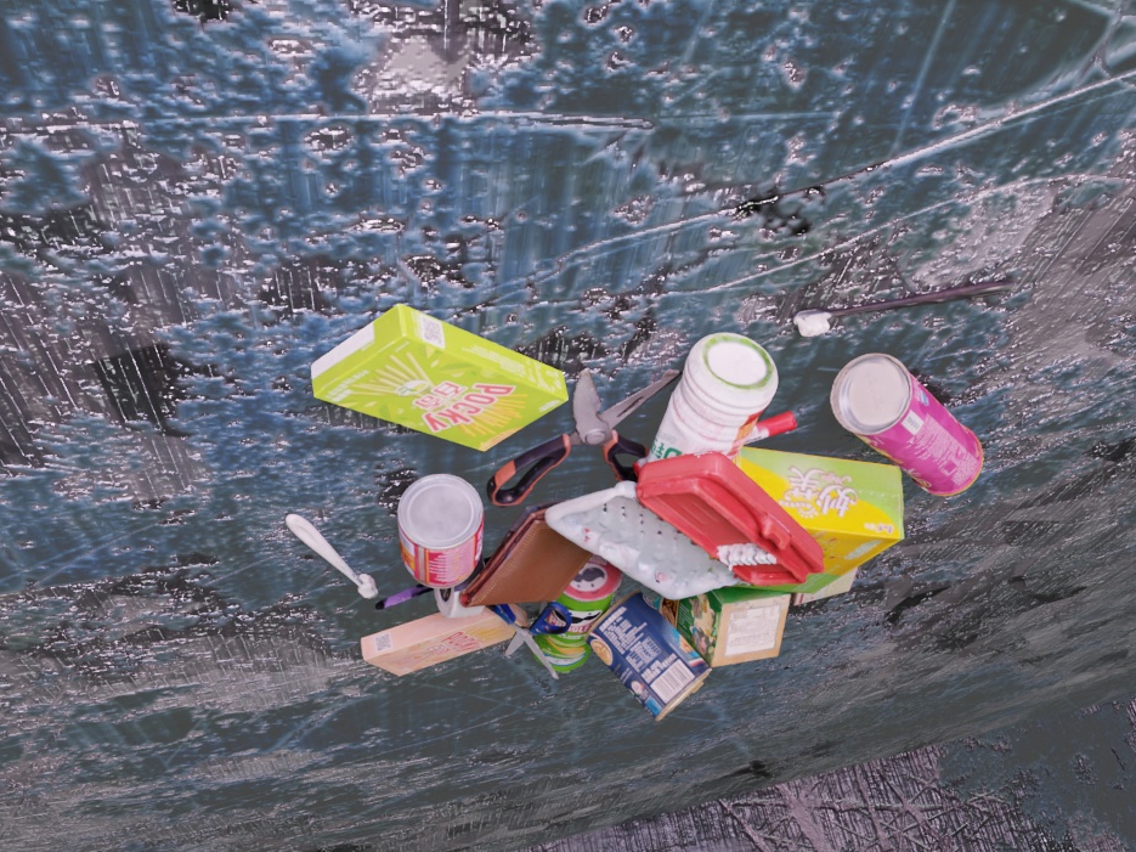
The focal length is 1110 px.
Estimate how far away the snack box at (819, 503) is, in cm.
101.7
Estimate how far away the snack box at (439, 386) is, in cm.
74.8
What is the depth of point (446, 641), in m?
1.174
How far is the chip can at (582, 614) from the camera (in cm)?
115.0
